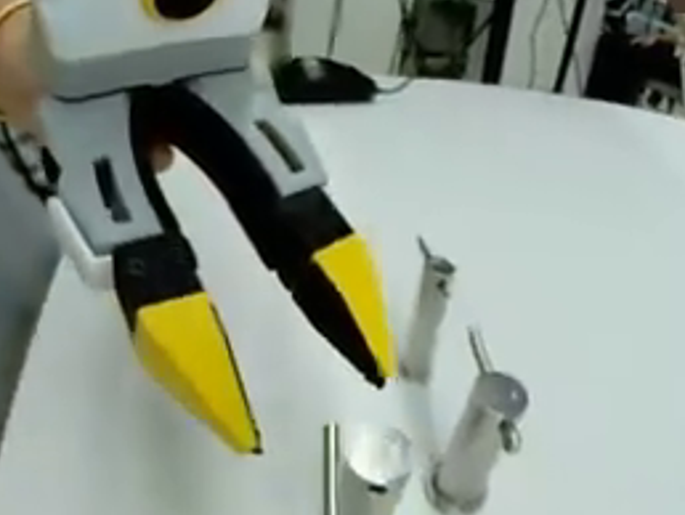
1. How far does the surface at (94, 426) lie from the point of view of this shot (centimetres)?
About 22.0 centimetres.
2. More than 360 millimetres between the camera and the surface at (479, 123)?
Yep.
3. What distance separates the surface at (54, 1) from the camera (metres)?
About 0.146 metres.
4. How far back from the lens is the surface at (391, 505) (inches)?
About 6.1 inches.
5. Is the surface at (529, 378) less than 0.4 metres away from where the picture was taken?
Yep.
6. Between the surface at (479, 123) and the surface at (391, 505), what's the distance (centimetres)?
About 43.2 centimetres.
